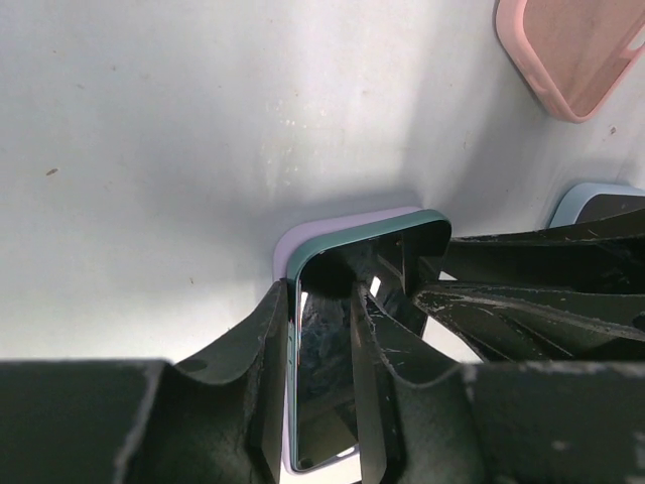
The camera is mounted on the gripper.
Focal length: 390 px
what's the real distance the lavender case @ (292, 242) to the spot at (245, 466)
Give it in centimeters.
8.7 centimeters
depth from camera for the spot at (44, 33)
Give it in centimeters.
9.5 centimeters
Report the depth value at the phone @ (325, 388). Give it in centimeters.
17.9 centimeters
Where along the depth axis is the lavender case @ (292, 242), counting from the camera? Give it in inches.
5.7 inches
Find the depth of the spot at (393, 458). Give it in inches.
2.5 inches
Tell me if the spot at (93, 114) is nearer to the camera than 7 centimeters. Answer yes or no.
no
